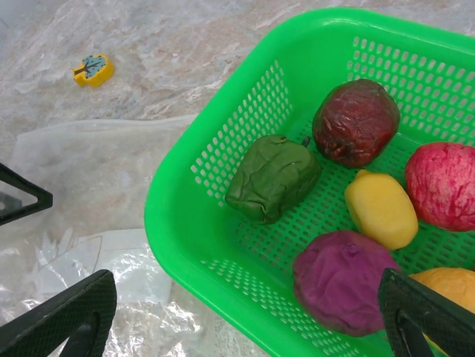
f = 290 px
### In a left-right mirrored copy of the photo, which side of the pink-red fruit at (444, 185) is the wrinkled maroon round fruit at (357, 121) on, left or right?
Right

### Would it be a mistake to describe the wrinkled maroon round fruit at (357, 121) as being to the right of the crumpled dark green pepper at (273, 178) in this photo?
No

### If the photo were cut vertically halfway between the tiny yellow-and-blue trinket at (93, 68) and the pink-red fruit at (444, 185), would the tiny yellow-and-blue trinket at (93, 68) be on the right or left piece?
Left

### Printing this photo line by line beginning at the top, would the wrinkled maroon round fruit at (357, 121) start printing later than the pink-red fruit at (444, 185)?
No

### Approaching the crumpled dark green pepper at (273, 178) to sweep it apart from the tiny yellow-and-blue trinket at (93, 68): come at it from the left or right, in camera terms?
Left

